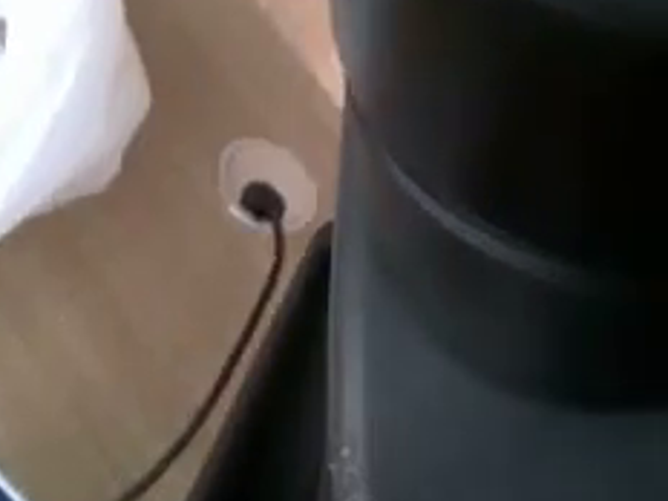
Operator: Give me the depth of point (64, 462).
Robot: around 14.9 in
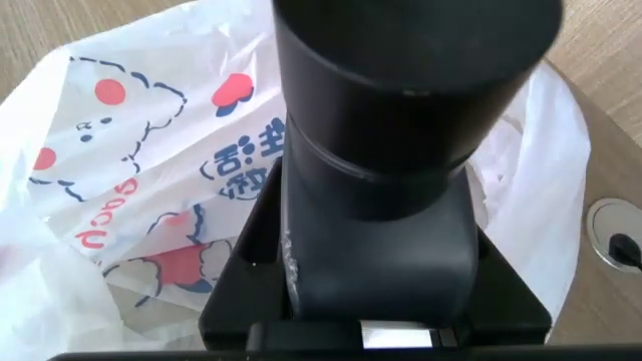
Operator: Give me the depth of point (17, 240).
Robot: around 5.3 in
